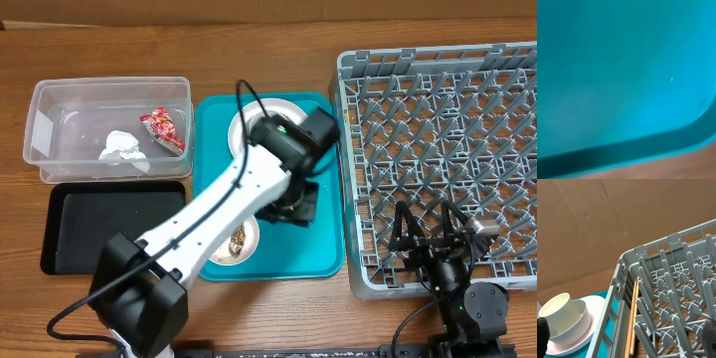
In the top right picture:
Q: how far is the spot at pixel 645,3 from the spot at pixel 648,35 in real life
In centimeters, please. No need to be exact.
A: 2 cm
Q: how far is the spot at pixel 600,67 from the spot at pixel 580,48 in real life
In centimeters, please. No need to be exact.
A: 2 cm
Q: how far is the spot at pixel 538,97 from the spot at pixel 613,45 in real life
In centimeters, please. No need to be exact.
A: 7 cm
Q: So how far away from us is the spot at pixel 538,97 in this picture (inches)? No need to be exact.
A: 8 in
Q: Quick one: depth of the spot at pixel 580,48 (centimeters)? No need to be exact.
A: 20 cm
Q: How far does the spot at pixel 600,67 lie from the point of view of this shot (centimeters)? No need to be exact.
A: 21 cm
